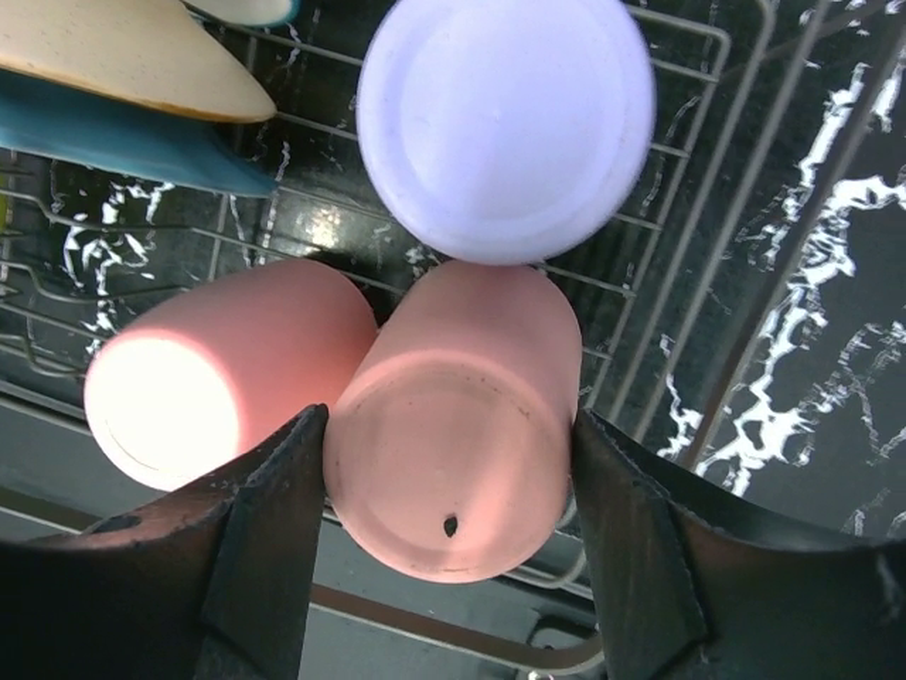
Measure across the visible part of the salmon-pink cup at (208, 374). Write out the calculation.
True size ≈ 11.1 cm
Edges: (94, 437), (360, 293)
Apparent size = sqrt((360 - 94)^2 + (437 - 293)^2) = 302 px
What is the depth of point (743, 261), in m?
0.255
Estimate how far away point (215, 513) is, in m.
0.079
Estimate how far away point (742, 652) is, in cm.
6.1
